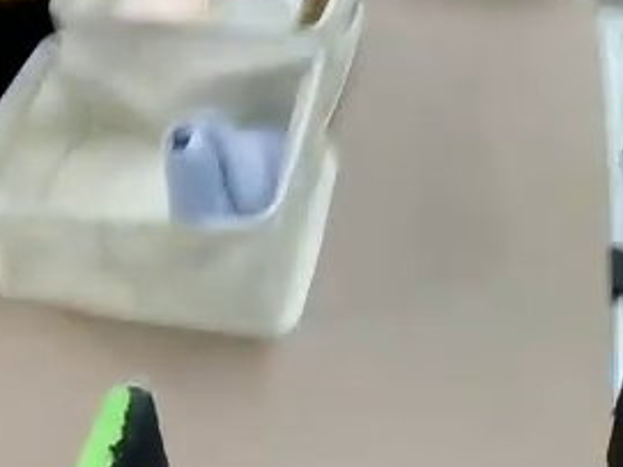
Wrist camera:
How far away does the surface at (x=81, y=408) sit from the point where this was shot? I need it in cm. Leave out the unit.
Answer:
65.1
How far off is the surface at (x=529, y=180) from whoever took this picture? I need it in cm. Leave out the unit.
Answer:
78.4
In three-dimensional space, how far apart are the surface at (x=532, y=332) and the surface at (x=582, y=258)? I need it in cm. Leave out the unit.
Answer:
9.6
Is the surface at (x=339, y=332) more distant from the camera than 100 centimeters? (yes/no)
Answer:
no
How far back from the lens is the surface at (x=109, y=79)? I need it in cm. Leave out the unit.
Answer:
76.7
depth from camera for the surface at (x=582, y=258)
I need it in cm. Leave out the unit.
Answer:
72.6
